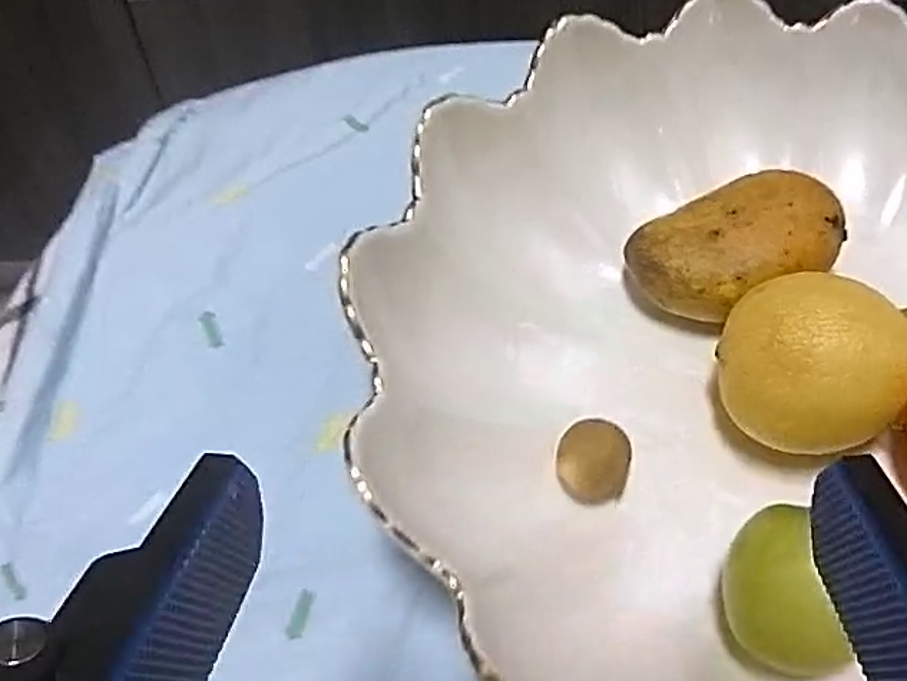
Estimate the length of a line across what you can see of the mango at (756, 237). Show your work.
Real span: about 7.5 cm
Edges: (638, 297), (836, 198)
Apparent span = sqrt((836 - 638)^2 + (297 - 198)^2) = 221 px
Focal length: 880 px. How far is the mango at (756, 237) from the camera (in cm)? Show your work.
Distance from the camera = focal length * real span / apparent span = 880 * 7.5 / 221 = 29.9 cm
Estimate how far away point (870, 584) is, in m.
0.092
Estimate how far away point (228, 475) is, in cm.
10.2
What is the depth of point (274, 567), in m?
0.242
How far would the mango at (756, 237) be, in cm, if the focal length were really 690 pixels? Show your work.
Distance from the camera = focal length * real span / apparent span = 690 * 7.5 / 221 = 23.4 cm
